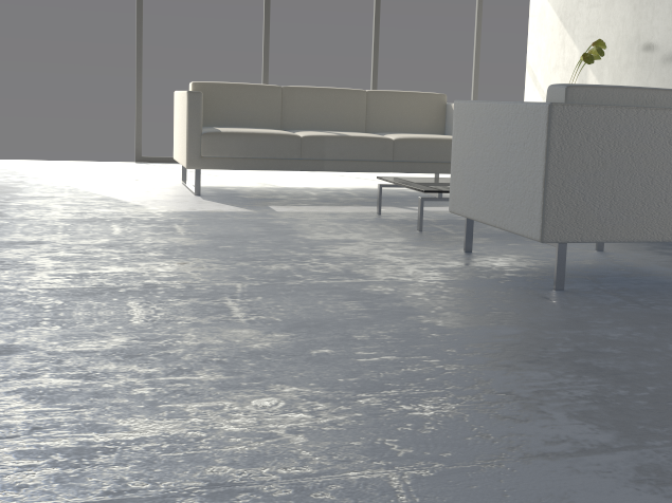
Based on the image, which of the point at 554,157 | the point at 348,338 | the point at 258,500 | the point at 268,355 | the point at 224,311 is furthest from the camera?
the point at 554,157

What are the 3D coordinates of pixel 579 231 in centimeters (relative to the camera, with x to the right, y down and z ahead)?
(77, -6, 292)

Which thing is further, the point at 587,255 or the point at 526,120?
the point at 587,255

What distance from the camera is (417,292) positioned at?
2.86 metres

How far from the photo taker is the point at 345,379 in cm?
194

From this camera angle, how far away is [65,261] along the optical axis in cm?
320

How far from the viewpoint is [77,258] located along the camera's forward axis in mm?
3266

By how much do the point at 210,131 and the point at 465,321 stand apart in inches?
126

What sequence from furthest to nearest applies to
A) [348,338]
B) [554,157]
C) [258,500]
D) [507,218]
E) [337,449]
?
1. [507,218]
2. [554,157]
3. [348,338]
4. [337,449]
5. [258,500]

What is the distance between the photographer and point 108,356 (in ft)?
6.81

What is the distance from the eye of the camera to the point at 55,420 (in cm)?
167

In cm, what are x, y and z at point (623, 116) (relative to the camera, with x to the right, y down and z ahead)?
(91, -43, 290)

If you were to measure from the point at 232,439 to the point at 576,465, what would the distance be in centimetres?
57

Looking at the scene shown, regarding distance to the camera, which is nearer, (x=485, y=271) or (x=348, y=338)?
(x=348, y=338)

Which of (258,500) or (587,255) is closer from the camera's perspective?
(258,500)

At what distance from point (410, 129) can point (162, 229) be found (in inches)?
105

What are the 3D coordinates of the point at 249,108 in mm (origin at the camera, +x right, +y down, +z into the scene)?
(-548, -910, 5984)

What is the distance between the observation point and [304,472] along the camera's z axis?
57.4 inches

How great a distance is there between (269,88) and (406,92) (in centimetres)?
93

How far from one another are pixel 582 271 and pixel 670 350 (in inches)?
43.3

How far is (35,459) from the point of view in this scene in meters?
1.50

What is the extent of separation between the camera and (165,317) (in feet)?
8.03

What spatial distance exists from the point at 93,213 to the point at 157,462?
312 cm
